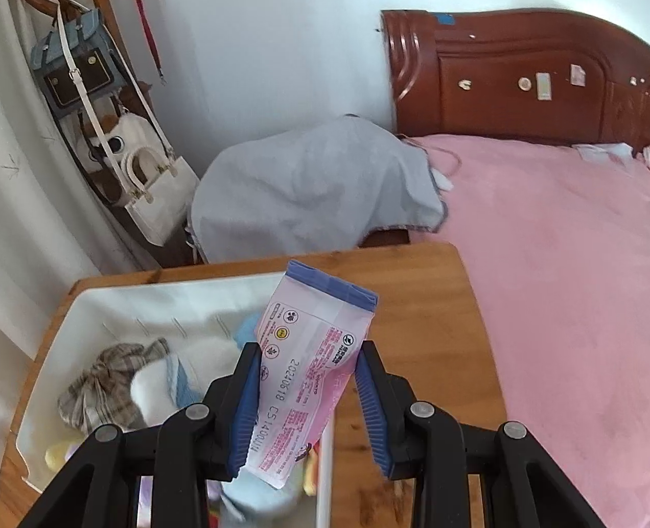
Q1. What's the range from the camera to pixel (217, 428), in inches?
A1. 2.6 in

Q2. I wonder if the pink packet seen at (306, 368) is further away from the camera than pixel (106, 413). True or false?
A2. false

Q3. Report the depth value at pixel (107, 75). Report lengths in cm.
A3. 47.1 cm

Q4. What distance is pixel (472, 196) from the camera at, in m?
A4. 0.617 m

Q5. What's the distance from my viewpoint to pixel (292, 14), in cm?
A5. 65.3 cm

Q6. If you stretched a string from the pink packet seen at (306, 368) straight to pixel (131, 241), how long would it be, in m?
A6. 0.857 m

